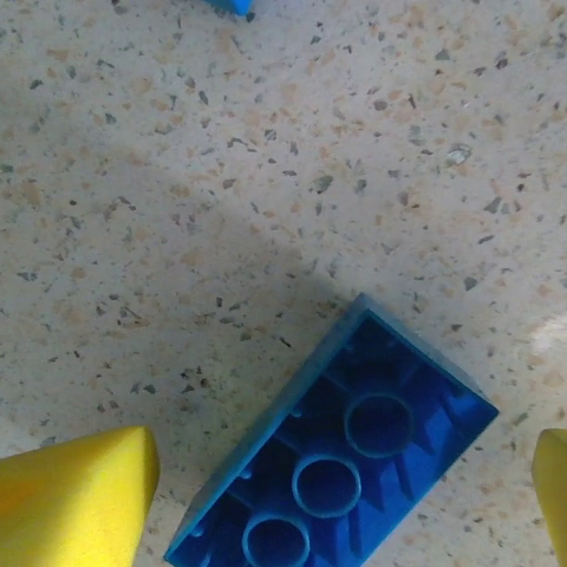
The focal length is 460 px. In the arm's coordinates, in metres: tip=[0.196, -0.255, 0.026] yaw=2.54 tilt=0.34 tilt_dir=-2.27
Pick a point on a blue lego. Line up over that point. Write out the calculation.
Blue lego: at (339, 455)
Where the gripper would land: (344, 451)
Gap right in the picture: about -0.001 m
Gap up in the picture: about 0.002 m
Picture right, in the arm's axes = (cos(yaw), sin(yaw)) = (cos(2.54), sin(2.54)) = (-0.824, 0.566)
Picture up, in the arm's axes = (-sin(yaw), cos(yaw)) = (-0.566, -0.824)
Move = gap right * picture right + gap up * picture up = -0.001 * (-0.824, 0.566) + 0.002 * (-0.566, -0.824) = (0.000, -0.002) m
New position = tip + move = (0.196, -0.255) + (0.000, -0.002) = (0.196, -0.257) m
Distance to move = sqrt(0.000^2 + (-0.002)^2) = 0.002 m
Already lined up (within 0.02 m)? 0.002 < 0.02, so yes
